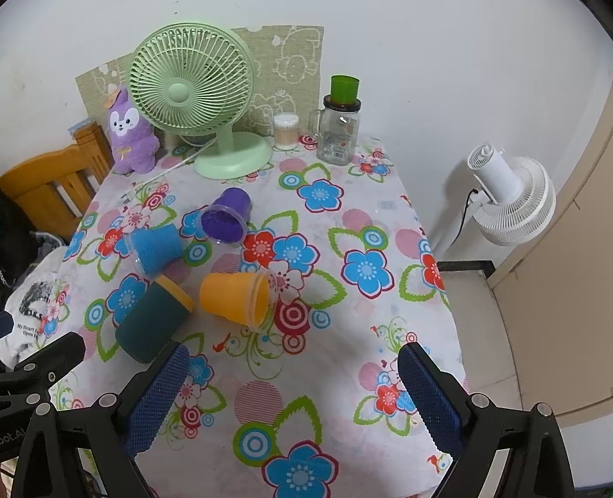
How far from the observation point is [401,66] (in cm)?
48.5

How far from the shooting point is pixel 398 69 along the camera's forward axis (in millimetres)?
491

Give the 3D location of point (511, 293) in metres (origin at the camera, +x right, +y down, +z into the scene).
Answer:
(1.077, 0.204, 1.050)

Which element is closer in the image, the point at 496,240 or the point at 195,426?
the point at 195,426

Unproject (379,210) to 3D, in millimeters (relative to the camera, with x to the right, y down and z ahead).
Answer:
(135, -73, 470)

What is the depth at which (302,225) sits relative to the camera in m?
0.438

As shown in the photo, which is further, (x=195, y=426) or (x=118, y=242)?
(x=118, y=242)

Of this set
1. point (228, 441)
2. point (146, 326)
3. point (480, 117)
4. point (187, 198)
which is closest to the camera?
point (228, 441)

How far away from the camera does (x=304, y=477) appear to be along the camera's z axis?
0.215 metres

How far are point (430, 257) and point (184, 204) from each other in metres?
0.459

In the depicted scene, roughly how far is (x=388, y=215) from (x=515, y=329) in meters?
1.197

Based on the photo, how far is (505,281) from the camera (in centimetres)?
109.3

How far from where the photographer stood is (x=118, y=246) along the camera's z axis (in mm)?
399

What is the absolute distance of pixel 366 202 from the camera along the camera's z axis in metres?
0.481

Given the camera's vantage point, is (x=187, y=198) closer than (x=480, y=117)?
Yes

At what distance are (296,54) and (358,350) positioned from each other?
1.915 feet

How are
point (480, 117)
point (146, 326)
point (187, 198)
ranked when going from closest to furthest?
1. point (146, 326)
2. point (187, 198)
3. point (480, 117)

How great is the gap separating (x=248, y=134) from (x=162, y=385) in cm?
60.5

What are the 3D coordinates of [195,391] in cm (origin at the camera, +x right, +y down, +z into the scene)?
(-13.7, 17.5, 27.0)

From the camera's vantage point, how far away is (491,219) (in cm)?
59.6

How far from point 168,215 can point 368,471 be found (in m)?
0.519

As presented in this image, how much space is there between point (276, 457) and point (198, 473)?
101 mm

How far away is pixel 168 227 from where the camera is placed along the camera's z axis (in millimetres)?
358
